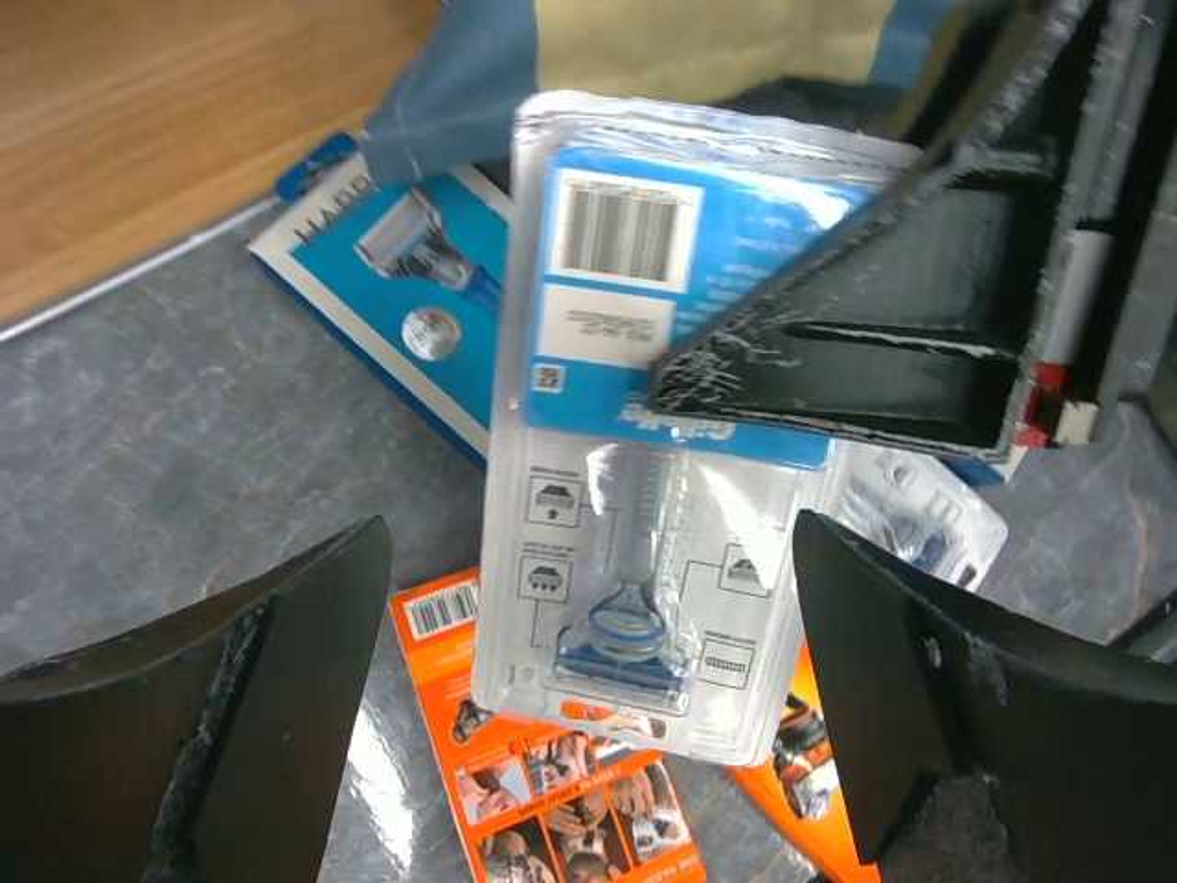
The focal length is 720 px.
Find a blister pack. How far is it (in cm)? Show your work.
Location: (639, 606)
Edges: (495, 387), (842, 460)
Size in the image = sqrt((842 - 495)**2 + (460 - 387)**2) = 355 px
Physical size ~ 9.5 cm
Distance from the camera = focal length * physical size / size in the image = 720 * 9.5 / 355 = 19.3 cm
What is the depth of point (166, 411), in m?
0.357
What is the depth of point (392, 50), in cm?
40.5
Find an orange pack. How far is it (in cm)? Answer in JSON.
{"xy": [558, 804], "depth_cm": 32.9}
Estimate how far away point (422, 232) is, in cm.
36.8
